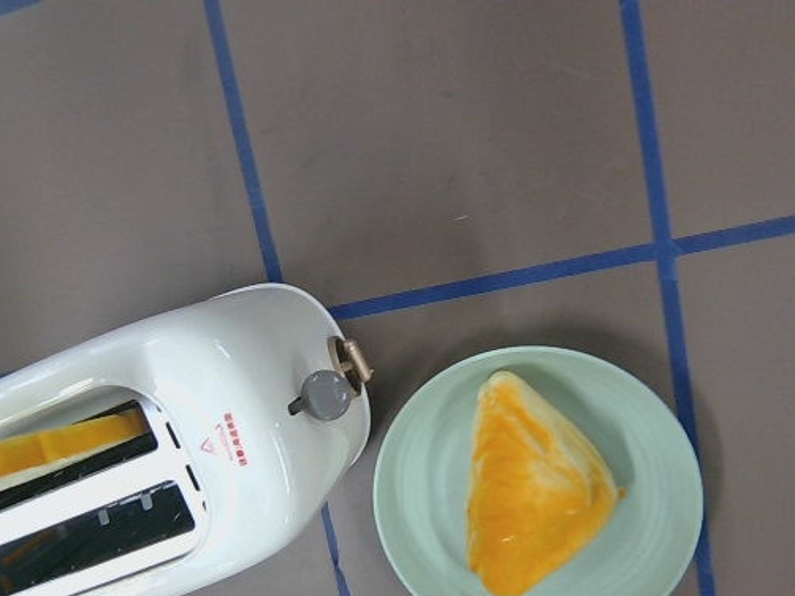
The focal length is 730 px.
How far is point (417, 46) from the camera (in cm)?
43.3
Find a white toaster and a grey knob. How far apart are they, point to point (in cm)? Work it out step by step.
White toaster: pixel (184, 506), depth ≈ 34.5 cm
Grey knob: pixel (325, 397), depth ≈ 34.1 cm
Difference in the image plane ≈ 8.4 cm
Depth difference = 34.5 - 34.1 = 0.4 cm
Straight-line distance = √(difference in the image plane² + depth difference²) = √(8.4² + 0.4²) = 8.4 cm
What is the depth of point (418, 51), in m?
0.433
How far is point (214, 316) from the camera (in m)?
0.331
